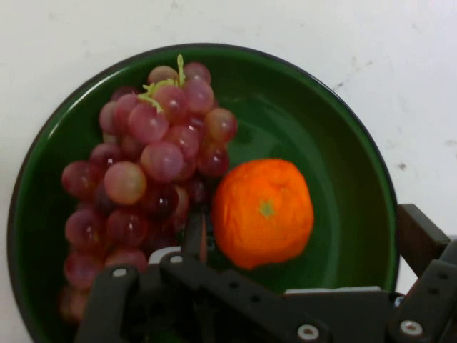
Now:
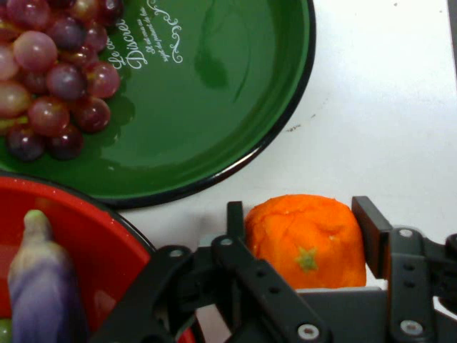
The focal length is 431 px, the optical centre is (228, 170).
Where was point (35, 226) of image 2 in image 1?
out of view
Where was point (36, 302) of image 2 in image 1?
out of view
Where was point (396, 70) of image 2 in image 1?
out of view
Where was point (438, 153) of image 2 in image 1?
out of view
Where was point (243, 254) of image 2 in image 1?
on the gripper
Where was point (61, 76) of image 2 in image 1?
hidden
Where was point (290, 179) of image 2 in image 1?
out of view
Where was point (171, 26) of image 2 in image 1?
hidden
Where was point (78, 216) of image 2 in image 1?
out of view
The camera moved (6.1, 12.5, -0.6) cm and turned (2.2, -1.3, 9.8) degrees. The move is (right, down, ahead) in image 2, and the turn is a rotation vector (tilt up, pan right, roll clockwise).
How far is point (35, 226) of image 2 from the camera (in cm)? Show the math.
Match in image 1: out of view, so can't triangulate
Estimated depth: about 22.0 cm
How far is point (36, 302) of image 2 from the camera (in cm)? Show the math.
Match in image 1: out of view, so can't triangulate
Estimated depth: about 20.1 cm
